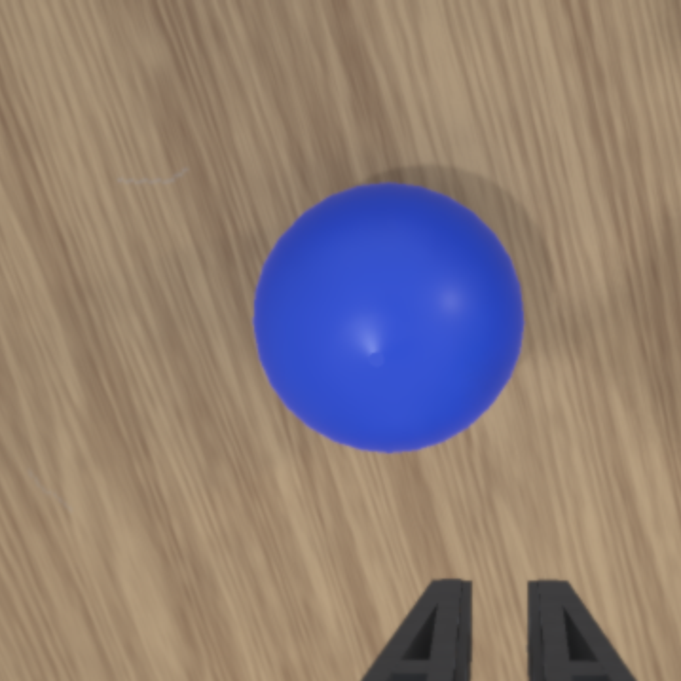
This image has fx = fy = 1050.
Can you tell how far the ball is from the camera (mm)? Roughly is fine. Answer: Depth: 195 mm.
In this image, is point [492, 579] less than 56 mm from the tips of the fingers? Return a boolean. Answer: False
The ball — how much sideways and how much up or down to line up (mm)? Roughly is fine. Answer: You'd go 21 mm to the left and 24 mm up.
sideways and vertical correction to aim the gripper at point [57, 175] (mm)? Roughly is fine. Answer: 102 mm to the left and 46 mm up to line up with point [57, 175].
